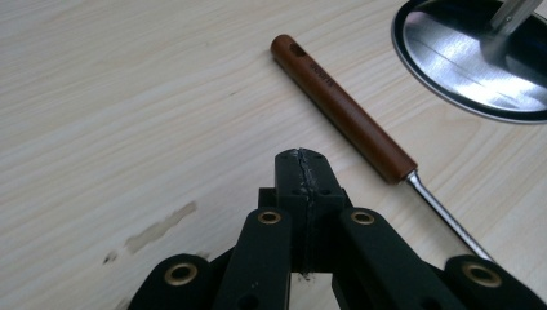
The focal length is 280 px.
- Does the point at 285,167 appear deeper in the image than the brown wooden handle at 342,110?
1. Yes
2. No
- 2
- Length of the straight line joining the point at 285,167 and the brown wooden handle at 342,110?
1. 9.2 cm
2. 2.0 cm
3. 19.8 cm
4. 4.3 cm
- 1
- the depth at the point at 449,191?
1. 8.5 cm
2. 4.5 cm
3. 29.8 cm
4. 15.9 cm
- 4
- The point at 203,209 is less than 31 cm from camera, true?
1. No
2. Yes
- 2
